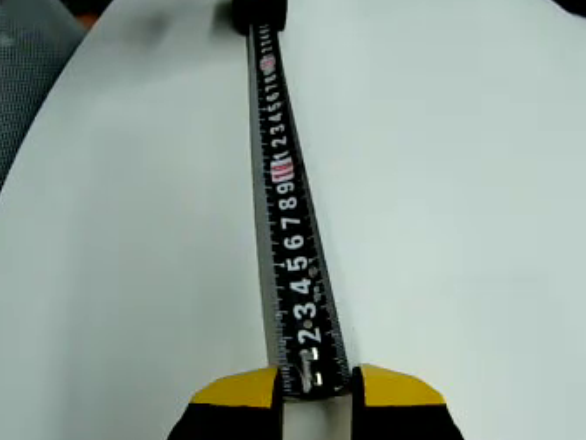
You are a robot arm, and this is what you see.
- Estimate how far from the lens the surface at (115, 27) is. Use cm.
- 31.1 cm
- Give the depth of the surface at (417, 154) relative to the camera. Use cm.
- 18.3 cm
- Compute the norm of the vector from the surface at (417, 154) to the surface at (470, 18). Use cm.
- 19.6 cm
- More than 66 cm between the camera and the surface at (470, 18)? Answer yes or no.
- no
